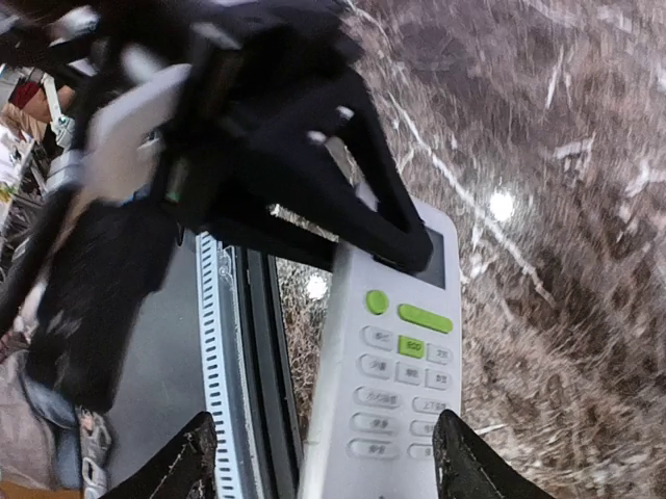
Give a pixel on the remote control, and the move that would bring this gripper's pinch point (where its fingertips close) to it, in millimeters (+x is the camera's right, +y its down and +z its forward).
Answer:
[390, 374], offset (22, -12, 16)

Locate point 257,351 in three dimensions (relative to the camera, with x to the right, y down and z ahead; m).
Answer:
(-0.069, 0.106, 0.359)

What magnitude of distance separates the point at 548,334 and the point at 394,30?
1.322ft

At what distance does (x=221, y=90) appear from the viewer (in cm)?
8.9

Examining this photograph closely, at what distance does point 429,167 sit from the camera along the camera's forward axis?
32.1 cm

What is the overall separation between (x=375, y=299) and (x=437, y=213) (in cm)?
6.0

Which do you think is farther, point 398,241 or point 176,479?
point 398,241

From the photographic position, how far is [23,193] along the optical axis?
2.365 m

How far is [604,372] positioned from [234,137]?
27.5 cm

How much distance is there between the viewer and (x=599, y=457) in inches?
6.74

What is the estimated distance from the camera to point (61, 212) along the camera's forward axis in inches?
2.60

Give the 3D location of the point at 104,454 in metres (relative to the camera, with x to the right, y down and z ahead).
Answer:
(-0.364, 0.341, 0.449)

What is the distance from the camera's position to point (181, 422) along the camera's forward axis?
0.387m

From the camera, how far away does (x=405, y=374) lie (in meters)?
0.112

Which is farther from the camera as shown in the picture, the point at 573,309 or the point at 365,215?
the point at 573,309

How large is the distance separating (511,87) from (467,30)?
0.110m

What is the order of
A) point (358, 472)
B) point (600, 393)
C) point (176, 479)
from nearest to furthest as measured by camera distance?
point (176, 479), point (358, 472), point (600, 393)

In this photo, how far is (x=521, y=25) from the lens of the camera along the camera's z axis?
306mm
